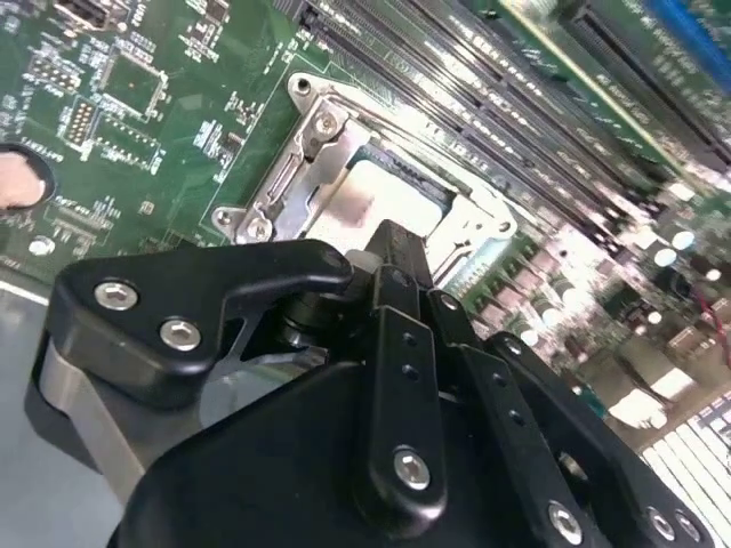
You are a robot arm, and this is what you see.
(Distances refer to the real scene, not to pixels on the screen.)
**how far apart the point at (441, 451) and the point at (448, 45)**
12.8 cm

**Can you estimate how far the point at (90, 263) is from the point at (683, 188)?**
18.6 cm

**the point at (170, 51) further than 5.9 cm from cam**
yes

